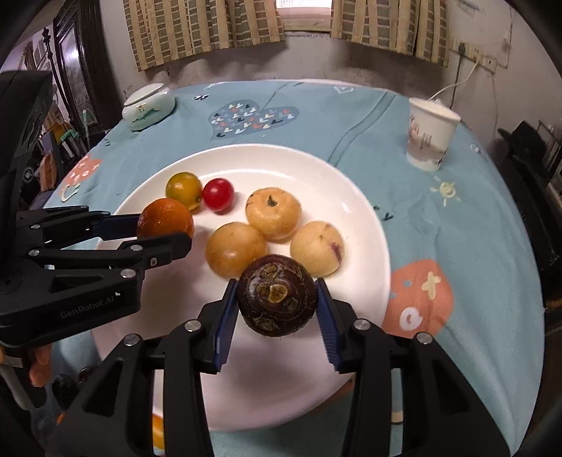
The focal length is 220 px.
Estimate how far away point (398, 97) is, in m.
0.350
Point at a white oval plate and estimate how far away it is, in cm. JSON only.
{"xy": [270, 381], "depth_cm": 11.2}
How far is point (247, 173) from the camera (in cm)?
21.9
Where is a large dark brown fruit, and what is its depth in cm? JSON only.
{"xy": [276, 294], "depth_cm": 10.0}
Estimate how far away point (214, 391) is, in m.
0.108
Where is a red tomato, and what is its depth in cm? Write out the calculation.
Pixel: (217, 191)
Edge pixels: (207, 206), (230, 183)
Size in the image = sqrt((230 - 207)^2 + (206 - 183)^2) = 33 px
True size: about 3.0 cm
Distance from the camera = focal length * true size / size in the image = 220 * 3.0 / 33 = 20.0 cm
